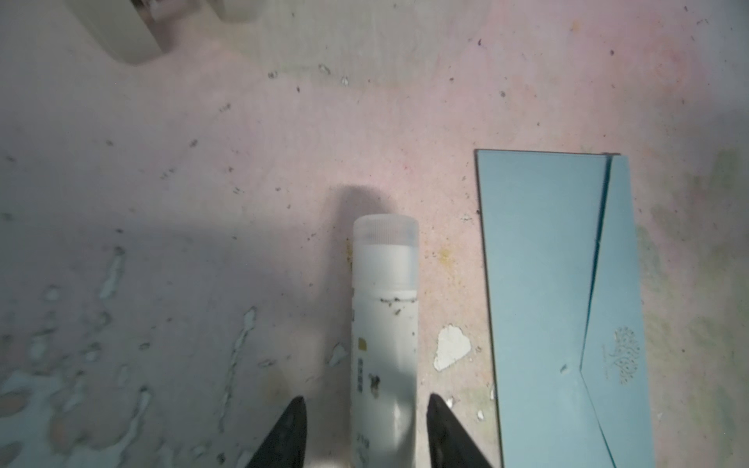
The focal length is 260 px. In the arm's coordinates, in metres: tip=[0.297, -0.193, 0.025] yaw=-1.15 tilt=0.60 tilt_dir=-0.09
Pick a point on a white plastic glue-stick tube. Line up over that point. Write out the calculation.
White plastic glue-stick tube: at (385, 324)
Spot straight below the gripper: (362, 408)
Error right in the image ≈ 0.005 m
Error up in the image ≈ 0.028 m
Image right, in the arm's axes = (cos(yaw), sin(yaw)) = (cos(-1.15), sin(-1.15)) = (0.408, -0.913)
Image up, in the arm's axes = (-sin(yaw), cos(yaw)) = (0.913, 0.408)
Move = error right × image right + error up × image up = 0.005 × (0.408, -0.913) + 0.028 × (0.913, 0.408) = (0.028, 0.007) m
Goal = tip + move = (0.297, -0.193) + (0.028, 0.007) = (0.325, -0.186) m
Length of the move = √(0.028² + 0.007²) = 0.029 m
Lined up to begin with (within 0.02 m)? 0.029 ≥ 0.02, so no
